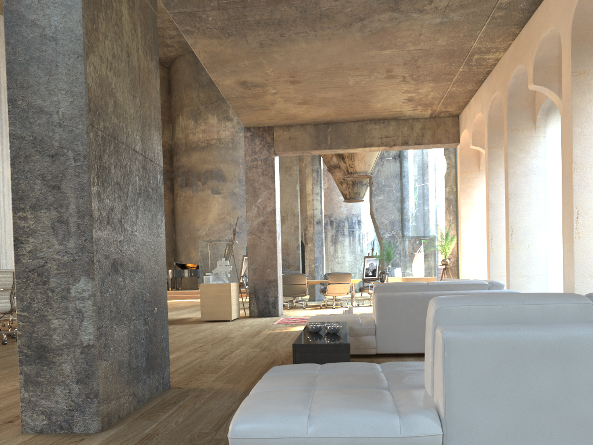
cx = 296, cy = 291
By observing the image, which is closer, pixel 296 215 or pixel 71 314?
pixel 71 314

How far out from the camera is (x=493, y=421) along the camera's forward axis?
1.58 m

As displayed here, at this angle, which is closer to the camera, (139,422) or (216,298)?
(139,422)

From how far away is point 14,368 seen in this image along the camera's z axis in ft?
15.9

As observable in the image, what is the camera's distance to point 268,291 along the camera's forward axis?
10.4m

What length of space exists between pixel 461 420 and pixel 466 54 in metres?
6.92

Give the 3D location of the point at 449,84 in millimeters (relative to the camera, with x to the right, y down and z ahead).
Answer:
(2489, -3354, 8271)

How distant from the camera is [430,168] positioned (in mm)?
27808

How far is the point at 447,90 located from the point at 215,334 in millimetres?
5560

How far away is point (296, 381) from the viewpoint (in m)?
2.09

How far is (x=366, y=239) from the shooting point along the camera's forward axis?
941 inches

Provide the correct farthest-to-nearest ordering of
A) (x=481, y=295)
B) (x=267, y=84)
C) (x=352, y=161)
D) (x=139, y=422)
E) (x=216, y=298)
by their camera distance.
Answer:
(x=352, y=161) → (x=216, y=298) → (x=267, y=84) → (x=139, y=422) → (x=481, y=295)

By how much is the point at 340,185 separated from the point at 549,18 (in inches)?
541

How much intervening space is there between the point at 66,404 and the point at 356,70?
658 cm

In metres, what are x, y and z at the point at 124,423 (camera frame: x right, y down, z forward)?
(-0.97, 0.75, 2.87)

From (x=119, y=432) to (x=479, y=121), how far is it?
27.1 feet

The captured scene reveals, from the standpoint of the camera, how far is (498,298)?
5.65 feet

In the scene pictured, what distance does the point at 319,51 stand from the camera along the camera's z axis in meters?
6.90

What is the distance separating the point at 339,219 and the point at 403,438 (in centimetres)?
2232

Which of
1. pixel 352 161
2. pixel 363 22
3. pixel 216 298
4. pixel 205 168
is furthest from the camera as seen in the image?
pixel 205 168

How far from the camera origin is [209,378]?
4.11 meters

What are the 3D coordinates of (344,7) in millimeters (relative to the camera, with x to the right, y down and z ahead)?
(551, -3231, 5802)

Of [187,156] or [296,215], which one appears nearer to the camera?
[296,215]
